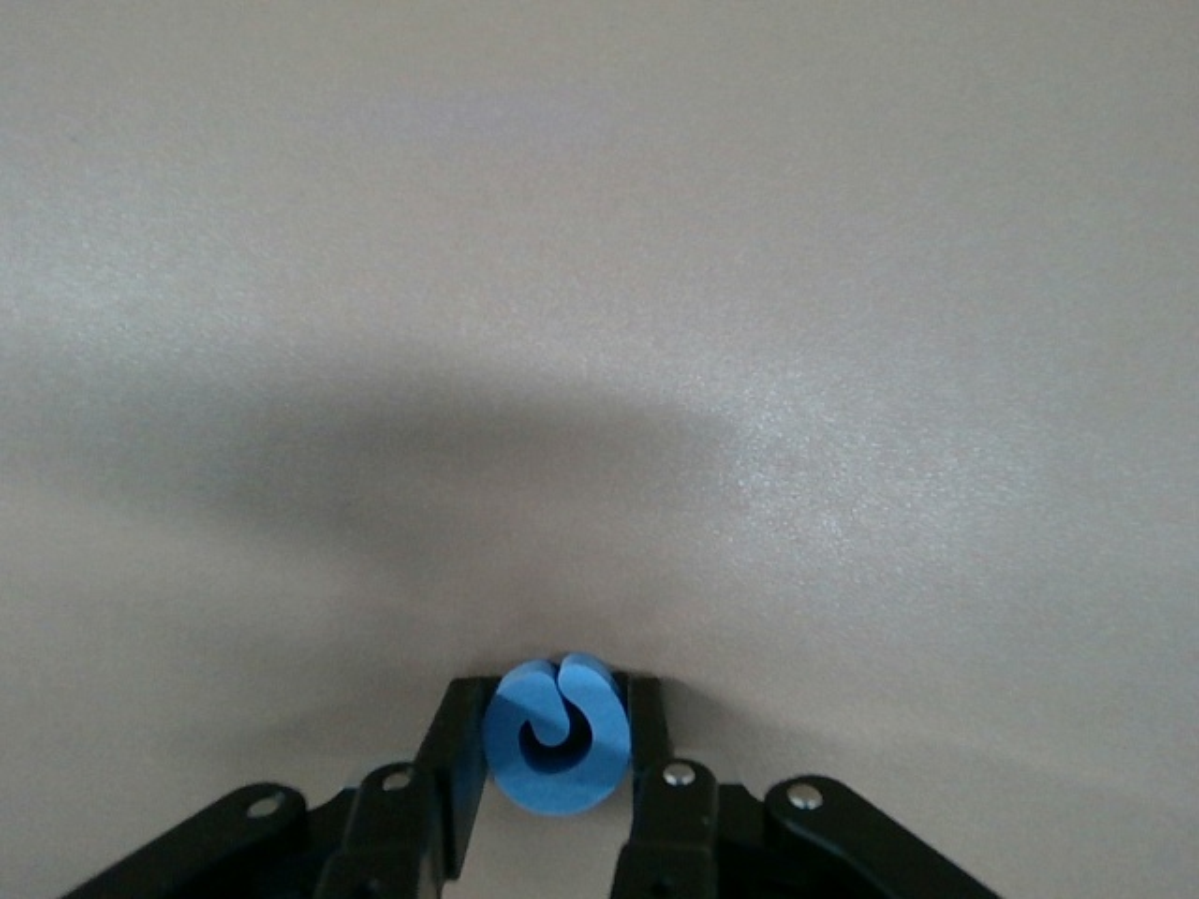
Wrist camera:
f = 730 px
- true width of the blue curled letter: 3.0 centimeters
